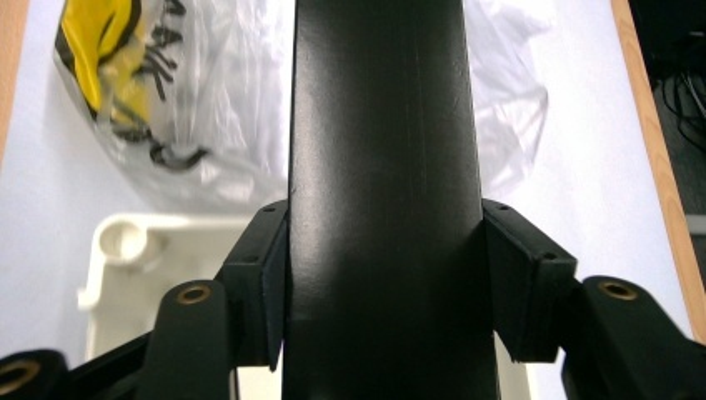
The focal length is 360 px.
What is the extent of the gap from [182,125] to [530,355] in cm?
21.6

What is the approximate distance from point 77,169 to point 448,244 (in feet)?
0.746

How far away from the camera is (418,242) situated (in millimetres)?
85

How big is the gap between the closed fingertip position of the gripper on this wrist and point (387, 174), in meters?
0.027

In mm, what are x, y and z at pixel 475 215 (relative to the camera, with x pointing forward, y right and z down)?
(87, 30, 4)

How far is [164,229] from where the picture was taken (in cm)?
15.0

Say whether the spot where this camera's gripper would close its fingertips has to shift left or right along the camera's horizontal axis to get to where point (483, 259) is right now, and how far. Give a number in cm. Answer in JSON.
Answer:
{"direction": "right", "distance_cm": 2.2}

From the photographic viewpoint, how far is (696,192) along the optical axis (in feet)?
3.734

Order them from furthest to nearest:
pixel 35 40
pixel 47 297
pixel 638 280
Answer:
1. pixel 638 280
2. pixel 35 40
3. pixel 47 297

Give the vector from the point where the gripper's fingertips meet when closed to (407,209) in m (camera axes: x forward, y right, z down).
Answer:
(-0.025, 0.004, -0.004)

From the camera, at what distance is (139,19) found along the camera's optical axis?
21.5 cm

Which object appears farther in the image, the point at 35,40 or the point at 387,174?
the point at 35,40

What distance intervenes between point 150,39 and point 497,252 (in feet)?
0.763

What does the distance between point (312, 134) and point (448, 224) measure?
40 mm

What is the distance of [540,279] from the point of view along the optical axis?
6.8cm

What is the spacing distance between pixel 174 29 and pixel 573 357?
25.4 cm

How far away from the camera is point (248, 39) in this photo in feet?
0.827

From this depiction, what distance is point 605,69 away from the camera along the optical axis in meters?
0.363

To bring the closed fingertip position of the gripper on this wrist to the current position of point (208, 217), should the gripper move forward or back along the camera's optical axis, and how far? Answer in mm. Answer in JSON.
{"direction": "forward", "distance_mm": 40}

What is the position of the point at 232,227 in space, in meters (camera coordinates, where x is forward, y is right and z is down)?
(0.155, -0.051, 0.012)

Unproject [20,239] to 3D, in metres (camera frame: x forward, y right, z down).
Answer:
(0.198, -0.183, 0.022)

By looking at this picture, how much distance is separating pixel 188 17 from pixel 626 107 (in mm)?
401

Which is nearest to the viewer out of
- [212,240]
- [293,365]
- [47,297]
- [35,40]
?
[293,365]

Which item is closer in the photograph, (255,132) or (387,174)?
(387,174)

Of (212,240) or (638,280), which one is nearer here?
(212,240)

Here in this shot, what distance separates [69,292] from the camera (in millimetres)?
199

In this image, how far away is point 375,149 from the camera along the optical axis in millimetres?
90
